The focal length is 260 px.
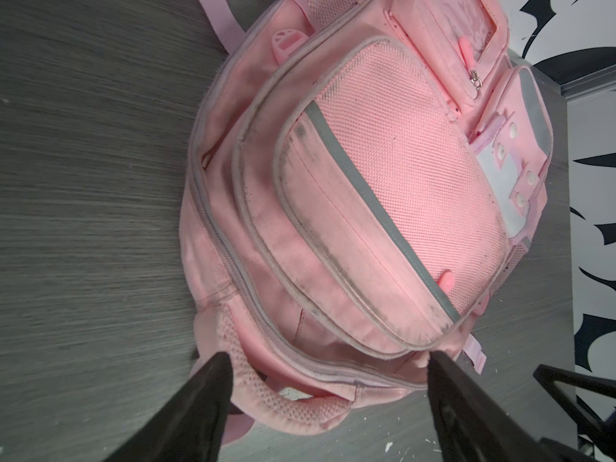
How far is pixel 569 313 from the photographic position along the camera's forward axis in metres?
0.503

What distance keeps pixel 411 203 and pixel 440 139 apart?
5.3 cm

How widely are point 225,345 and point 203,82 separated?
0.185m

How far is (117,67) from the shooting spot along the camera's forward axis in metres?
0.186

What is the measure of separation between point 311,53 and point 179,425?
0.656 feet

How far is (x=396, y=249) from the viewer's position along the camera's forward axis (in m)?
0.195

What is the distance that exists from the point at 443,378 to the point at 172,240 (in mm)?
189

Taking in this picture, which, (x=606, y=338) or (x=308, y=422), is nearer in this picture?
(x=308, y=422)

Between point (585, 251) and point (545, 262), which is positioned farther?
point (585, 251)

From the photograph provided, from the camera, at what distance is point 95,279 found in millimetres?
180

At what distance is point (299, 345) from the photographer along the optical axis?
182mm

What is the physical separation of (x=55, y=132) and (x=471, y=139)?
0.307 m

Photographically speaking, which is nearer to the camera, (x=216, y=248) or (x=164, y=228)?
(x=216, y=248)

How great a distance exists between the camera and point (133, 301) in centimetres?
18.9

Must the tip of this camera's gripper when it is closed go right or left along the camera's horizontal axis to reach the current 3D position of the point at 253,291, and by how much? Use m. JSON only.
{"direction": "left", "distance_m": 0.039}

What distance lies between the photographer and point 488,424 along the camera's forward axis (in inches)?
2.40

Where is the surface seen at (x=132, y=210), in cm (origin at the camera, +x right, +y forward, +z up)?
(-12.1, 18.9, 1.4)

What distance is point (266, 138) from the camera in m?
0.169

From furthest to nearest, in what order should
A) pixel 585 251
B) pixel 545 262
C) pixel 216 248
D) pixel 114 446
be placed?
pixel 585 251, pixel 545 262, pixel 114 446, pixel 216 248

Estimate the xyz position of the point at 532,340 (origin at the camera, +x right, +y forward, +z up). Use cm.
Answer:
(39.4, 43.2, -17.9)

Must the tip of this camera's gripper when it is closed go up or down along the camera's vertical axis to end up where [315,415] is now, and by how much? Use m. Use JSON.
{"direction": "down", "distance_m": 0.072}

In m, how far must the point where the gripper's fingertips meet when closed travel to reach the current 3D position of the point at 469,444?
0.047

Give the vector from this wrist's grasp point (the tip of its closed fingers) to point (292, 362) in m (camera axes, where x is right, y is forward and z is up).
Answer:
(-0.015, 0.078, -0.032)

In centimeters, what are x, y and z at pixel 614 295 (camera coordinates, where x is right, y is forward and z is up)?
(63.2, 49.2, -12.5)

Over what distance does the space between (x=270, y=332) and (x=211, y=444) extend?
0.259 ft

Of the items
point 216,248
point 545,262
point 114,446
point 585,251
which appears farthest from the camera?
point 585,251

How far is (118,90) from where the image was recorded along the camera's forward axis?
0.610ft
